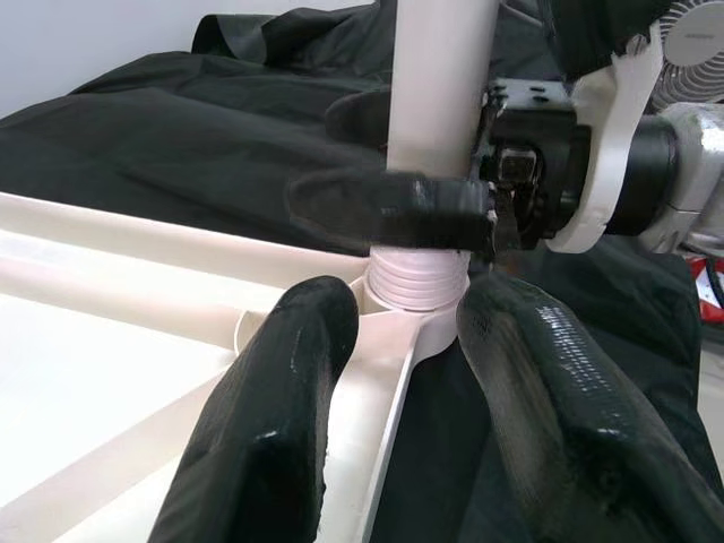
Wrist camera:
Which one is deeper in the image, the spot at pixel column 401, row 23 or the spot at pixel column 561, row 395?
the spot at pixel column 401, row 23
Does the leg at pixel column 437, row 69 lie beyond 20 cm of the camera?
no
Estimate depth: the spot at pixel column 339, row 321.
roughly 9.0 cm
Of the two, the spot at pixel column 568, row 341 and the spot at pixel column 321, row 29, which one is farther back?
the spot at pixel column 321, row 29
